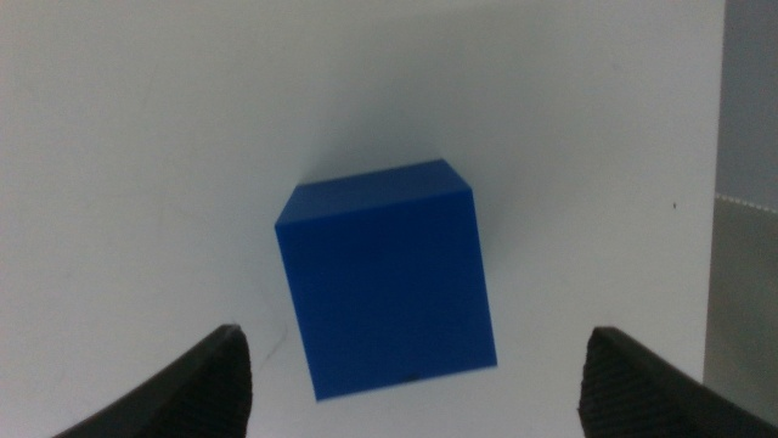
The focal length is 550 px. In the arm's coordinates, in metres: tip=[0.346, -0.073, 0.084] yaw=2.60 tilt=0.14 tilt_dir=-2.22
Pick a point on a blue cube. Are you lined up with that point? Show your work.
Blue cube: pixel (377, 230)
Spot straight below the gripper: (413, 316)
Error right in the picture ~ -0.009 m
Error up in the picture ~ 0.023 m
Picture right, in the arm's axes = (cos(yaw), sin(yaw)) = (cos(2.60), sin(2.60)) = (-0.857, 0.516)
Picture up, in the arm's axes = (-sin(yaw), cos(yaw)) = (-0.516, -0.857)
Move = error right * picture right + error up * picture up = -0.009 * (-0.857, 0.516) + 0.023 * (-0.516, -0.857) = (-0.004, -0.024) m
Goal = tip + move = (0.346, -0.073) + (-0.004, -0.024) = (0.342, -0.097) m
Length of the move = sqrt((-0.004)**2 + (-0.024)**2) = 0.024 m
Lined up (within 0.02 m)? 0.024 >= 0.02, so no
